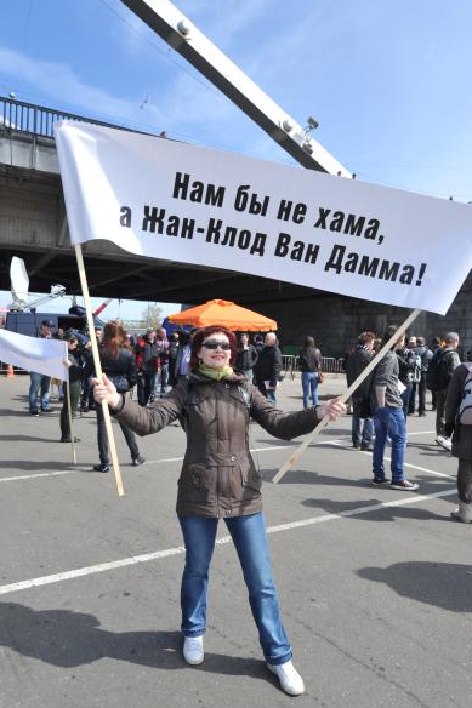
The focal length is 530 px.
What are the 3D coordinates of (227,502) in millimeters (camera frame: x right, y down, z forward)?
(-42, 732, 2605)

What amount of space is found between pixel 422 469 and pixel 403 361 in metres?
2.52

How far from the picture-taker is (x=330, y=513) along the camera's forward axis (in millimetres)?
5261

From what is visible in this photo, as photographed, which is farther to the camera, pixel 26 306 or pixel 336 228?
pixel 26 306

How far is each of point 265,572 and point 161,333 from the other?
13.4m

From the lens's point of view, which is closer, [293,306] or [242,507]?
[242,507]

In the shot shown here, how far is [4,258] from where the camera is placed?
78.1 feet

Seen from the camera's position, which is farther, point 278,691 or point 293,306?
point 293,306

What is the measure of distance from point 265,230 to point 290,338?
34.4 metres

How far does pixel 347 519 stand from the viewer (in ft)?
16.7

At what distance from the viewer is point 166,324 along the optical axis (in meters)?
20.3

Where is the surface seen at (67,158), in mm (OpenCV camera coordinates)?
(-959, -1114, 2999)

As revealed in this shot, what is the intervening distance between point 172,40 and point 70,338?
17937 mm

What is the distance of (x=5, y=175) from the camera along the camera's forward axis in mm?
15493

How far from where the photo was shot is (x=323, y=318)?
3432 centimetres

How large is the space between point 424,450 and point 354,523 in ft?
14.4

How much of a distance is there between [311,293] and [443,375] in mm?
24117

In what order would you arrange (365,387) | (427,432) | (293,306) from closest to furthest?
(365,387)
(427,432)
(293,306)

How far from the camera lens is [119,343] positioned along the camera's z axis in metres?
6.46

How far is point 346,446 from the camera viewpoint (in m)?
8.88

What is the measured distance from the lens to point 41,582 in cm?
355

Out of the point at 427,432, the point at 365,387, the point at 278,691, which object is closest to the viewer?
the point at 278,691

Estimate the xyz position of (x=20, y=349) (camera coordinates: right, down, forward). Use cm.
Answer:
(-331, -7, 808)
